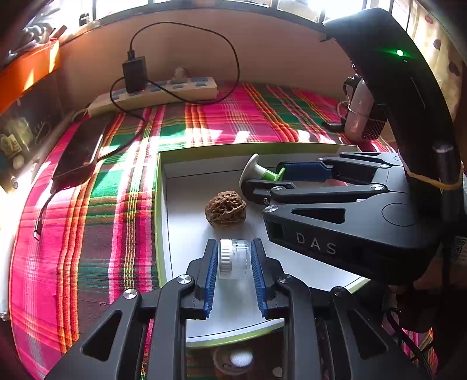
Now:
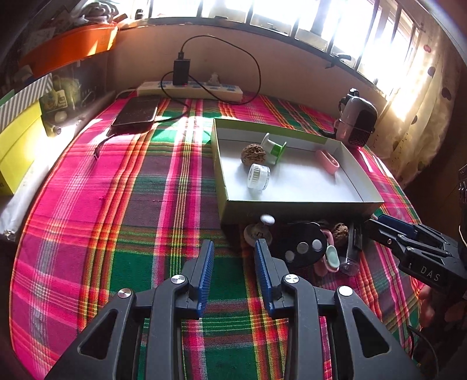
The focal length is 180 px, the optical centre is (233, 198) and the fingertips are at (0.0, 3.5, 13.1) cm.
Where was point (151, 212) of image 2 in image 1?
[100, 319]
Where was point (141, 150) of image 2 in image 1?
[81, 215]
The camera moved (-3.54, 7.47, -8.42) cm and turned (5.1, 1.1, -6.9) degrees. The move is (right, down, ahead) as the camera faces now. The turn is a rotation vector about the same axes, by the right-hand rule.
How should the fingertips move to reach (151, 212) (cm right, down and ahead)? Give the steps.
In image 1: (100, 319)
Lens distortion: too large to triangulate
Estimated depth: about 15.9 cm
Right of the camera: about -7.9 cm
Down from the camera: about 1.3 cm
From the fingertips = (right, down, depth) - fingertips = (-7.9, 1.3, 15.9) - (0.0, 3.5, 13.1) = (-7.9, -2.2, 2.8) cm
If I closed now, would that point be between the fingertips? no
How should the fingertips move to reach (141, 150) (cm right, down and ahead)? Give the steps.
In image 1: (81, 215)
Lens distortion: too large to triangulate
Estimated depth: about 21.3 cm
Right of the camera: about -12.3 cm
Down from the camera: about -6.5 cm
From the fingertips = (right, down, depth) - fingertips = (-12.3, -6.5, 21.3) - (0.0, 3.5, 13.1) = (-12.3, -10.0, 8.2) cm
If I closed now, would that point be between the fingertips? no
